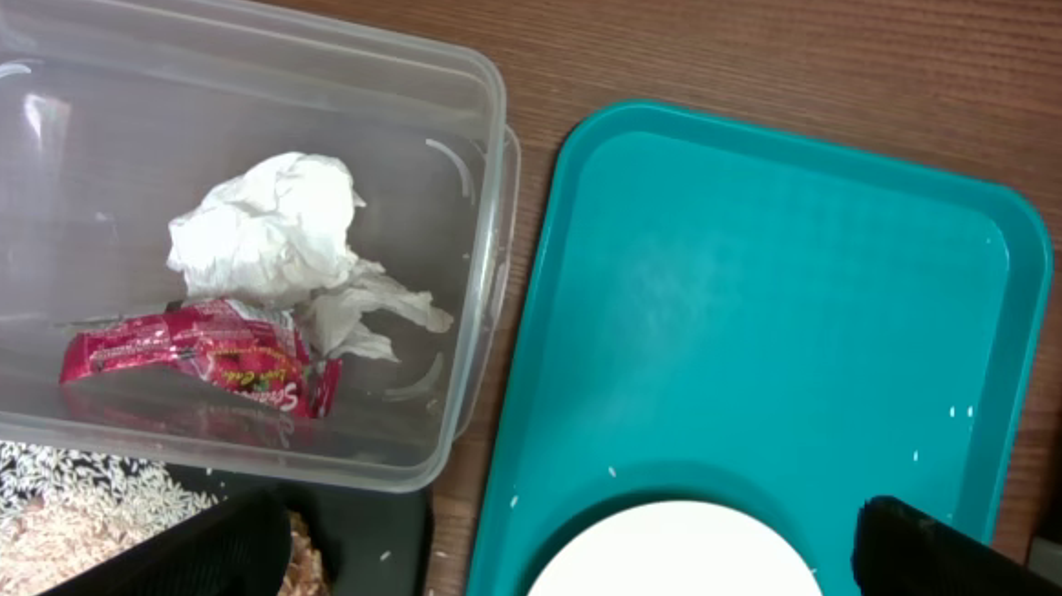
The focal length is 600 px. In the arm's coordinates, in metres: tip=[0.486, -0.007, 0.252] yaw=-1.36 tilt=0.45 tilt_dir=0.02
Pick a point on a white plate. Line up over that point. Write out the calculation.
White plate: pixel (664, 573)
Going straight down, the gripper lands at: (530, 360)
Gap right in the picture ≈ 0.080 m
Gap up in the picture ≈ -0.127 m
Picture right, in the arm's axes = (cos(yaw), sin(yaw)) = (cos(-1.36), sin(-1.36)) = (0.209, -0.978)
Picture up, in the arm's axes = (-sin(yaw), cos(yaw)) = (0.978, 0.209)
Move = gap right × picture right + gap up × picture up = 0.080 × (0.209, -0.978) + (-0.127) × (0.978, 0.209) = (-0.107, -0.105) m
New position = tip + move = (0.486, -0.007) + (-0.107, -0.105) = (0.379, -0.112) m
Distance to move = √((-0.107)² + (-0.105)²) = 0.150 m
Already lined up (within 0.02 m)? 0.150 ≥ 0.02, so no
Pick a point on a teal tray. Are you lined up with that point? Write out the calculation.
Teal tray: pixel (774, 308)
Going straight down, the gripper lands at: (530, 360)
Gap right in the picture ≈ 0.145 m
Gap up in the picture ≈ 0.032 m
Picture right, in the arm's axes = (cos(yaw), sin(yaw)) = (cos(-1.36), sin(-1.36)) = (0.209, -0.978)
Picture up, in the arm's axes = (-sin(yaw), cos(yaw)) = (0.978, 0.209)
Move = gap right × picture right + gap up × picture up = 0.145 × (0.209, -0.978) + 0.032 × (0.978, 0.209) = (0.062, -0.135) m
New position = tip + move = (0.486, -0.007) + (0.062, -0.135) = (0.548, -0.142) m
Distance to move = √(0.062² + (-0.135)²) = 0.149 m
Lined up (within 0.02 m)? 0.149 ≥ 0.02, so no
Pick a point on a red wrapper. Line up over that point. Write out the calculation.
Red wrapper: pixel (196, 351)
Going straight down, the gripper lands at: (530, 360)
Gap right in the picture ≈ -0.165 m
Gap up in the picture ≈ 0.009 m
Picture right, in the arm's axes = (cos(yaw), sin(yaw)) = (cos(-1.36), sin(-1.36)) = (0.209, -0.978)
Picture up, in the arm's axes = (-sin(yaw), cos(yaw)) = (0.978, 0.209)
Move = gap right × picture right + gap up × picture up = -0.165 × (0.209, -0.978) + 0.009 × (0.978, 0.209) = (-0.026, 0.163) m
New position = tip + move = (0.486, -0.007) + (-0.026, 0.163) = (0.460, 0.156) m
Distance to move = √((-0.026)² + 0.163²) = 0.165 m
Already lined up (within 0.02 m)? 0.165 ≥ 0.02, so no
